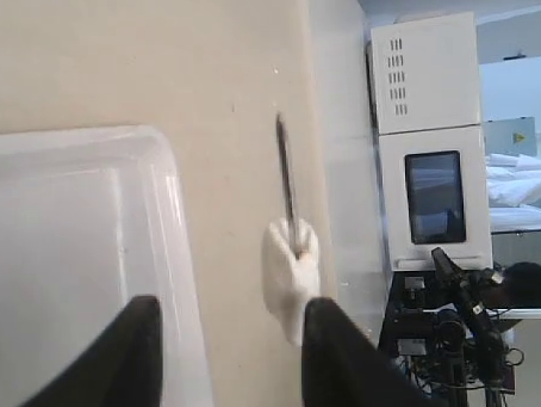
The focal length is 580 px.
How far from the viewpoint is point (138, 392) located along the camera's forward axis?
9.9cm

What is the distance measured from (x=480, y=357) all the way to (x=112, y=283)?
1259mm

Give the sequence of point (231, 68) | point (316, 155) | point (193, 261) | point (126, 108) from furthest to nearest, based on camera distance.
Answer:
point (316, 155)
point (231, 68)
point (193, 261)
point (126, 108)

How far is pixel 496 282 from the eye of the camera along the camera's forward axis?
1374mm

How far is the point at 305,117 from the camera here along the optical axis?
28.47 inches

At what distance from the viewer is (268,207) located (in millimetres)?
537

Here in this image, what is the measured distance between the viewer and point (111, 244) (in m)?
0.266

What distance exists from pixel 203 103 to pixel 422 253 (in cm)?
113.8

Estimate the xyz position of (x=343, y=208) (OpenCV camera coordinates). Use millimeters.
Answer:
(115, 7, 936)

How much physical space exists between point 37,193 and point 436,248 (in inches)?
50.92

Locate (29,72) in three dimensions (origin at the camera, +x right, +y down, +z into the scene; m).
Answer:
(-0.096, -0.052, 0.226)

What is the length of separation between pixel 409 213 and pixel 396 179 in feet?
0.283

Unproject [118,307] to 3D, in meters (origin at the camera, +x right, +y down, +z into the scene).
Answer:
(-0.070, 0.048, 0.267)

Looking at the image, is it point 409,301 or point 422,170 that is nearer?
point 422,170

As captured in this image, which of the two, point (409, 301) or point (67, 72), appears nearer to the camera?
point (67, 72)

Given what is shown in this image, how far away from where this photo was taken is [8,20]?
217 mm

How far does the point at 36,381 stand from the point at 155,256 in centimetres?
10.4

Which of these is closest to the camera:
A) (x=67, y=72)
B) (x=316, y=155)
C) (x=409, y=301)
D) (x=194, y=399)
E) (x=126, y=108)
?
(x=67, y=72)

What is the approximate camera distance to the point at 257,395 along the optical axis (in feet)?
1.494

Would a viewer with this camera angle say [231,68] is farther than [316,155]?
No

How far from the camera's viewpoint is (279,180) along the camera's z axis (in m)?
0.581

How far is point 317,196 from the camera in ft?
2.445
